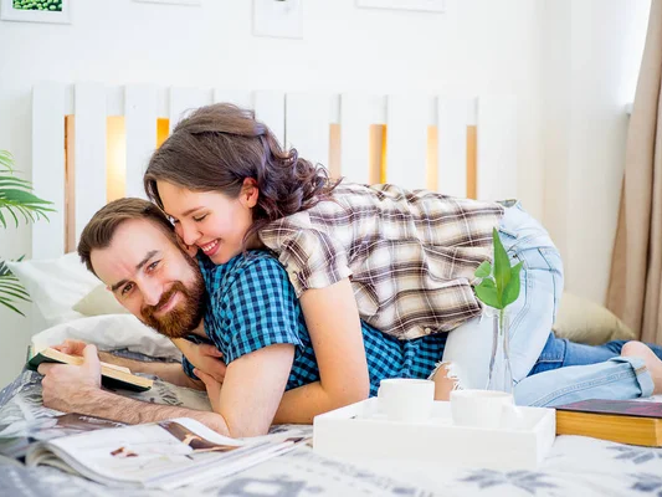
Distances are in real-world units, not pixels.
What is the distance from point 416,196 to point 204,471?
102 cm

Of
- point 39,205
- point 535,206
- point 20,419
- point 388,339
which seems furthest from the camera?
point 535,206

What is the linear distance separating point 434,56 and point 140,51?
1126mm

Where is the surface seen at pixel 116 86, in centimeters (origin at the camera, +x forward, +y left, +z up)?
(271, 76, 57)

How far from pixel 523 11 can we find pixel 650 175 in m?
0.88

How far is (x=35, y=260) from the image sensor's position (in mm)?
2500

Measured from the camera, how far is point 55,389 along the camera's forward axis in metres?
1.45

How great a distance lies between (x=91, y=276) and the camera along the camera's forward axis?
8.00ft

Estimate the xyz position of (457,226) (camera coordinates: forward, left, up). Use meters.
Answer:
(1.72, -0.28, 0.05)

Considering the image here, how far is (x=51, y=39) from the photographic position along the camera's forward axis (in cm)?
274

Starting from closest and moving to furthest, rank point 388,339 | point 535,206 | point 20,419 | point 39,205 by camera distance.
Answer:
point 20,419 → point 388,339 → point 39,205 → point 535,206

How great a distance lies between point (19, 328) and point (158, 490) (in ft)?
6.72

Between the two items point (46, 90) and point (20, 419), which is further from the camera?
point (46, 90)

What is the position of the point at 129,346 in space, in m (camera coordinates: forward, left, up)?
(2.05, 0.54, -0.26)

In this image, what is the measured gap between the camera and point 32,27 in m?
2.73

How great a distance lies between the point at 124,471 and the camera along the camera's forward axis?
91cm

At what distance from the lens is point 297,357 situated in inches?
58.2

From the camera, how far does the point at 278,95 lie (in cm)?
281

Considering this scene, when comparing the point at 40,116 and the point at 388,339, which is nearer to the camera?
the point at 388,339

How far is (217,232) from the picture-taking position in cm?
145

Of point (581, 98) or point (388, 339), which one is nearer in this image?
point (388, 339)

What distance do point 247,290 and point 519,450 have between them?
54 centimetres

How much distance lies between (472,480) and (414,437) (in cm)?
13
